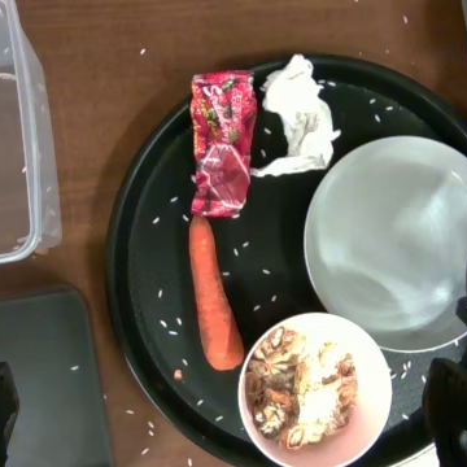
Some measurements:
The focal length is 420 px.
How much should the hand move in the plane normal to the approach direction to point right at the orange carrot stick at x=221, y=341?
The alignment correction needed for the orange carrot stick at x=221, y=341 in the tool frame is 0.2 centimeters to the left and 15.2 centimeters down.

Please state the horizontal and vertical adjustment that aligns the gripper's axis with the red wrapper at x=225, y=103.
Shift 0.1 centimeters to the right and 1.5 centimeters up.

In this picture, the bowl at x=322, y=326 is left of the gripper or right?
Right, that's it.

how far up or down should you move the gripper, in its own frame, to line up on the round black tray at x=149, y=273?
The TCP, moving up or down in the end effector's frame to center on the round black tray at x=149, y=273, needs to go 11.6 centimeters down.

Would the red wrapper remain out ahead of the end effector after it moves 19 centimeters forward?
yes

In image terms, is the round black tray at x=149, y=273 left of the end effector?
yes

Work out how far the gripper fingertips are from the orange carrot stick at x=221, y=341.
I'd put it at 24.6 centimeters.

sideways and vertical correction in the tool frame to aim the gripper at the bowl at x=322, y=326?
The in-plane displacement from the gripper axis to the bowl at x=322, y=326 amounts to 8.1 centimeters to the right and 14.8 centimeters down.

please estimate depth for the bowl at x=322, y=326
The bowl at x=322, y=326 sits about 34.7 centimeters away.

